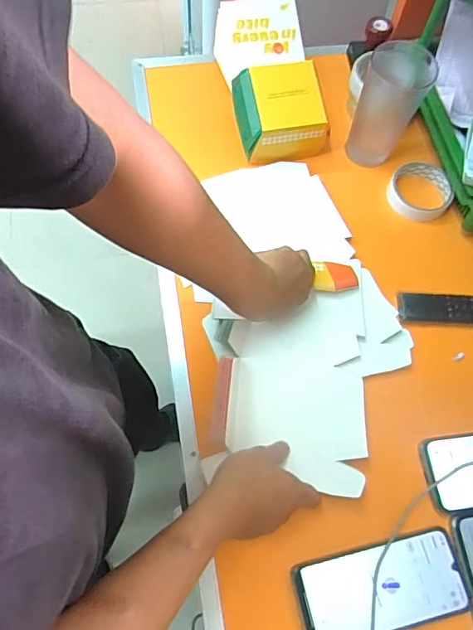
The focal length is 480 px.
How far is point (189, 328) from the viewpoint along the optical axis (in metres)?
0.59

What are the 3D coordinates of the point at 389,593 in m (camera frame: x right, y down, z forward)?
(0.152, 0.277, 0.480)

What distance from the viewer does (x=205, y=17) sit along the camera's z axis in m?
1.41

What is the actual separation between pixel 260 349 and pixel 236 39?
441 mm

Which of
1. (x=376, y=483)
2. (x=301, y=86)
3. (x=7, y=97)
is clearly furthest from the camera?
(x=301, y=86)

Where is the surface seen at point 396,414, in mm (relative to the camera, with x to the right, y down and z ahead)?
(184, 115, 554)

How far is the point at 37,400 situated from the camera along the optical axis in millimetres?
201

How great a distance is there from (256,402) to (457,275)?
14.72 inches

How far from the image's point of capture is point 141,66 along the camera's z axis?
740 mm

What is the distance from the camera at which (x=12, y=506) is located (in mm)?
224

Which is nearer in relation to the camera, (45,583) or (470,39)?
(45,583)

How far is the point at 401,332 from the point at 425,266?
0.18m

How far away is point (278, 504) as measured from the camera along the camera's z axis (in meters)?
0.44

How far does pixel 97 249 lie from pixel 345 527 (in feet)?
3.74

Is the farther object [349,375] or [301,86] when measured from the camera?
[301,86]

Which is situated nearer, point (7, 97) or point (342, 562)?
point (7, 97)

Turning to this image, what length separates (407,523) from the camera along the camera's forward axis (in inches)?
20.02

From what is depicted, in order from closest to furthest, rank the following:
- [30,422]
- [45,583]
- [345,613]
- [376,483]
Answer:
[30,422]
[45,583]
[345,613]
[376,483]

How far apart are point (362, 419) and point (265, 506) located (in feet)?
0.56

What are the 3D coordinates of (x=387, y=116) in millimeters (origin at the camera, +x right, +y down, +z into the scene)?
(200, -264, 642)

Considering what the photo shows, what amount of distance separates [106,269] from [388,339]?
1.04 meters

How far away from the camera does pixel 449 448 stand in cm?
54.4

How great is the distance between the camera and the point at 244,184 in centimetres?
68.7
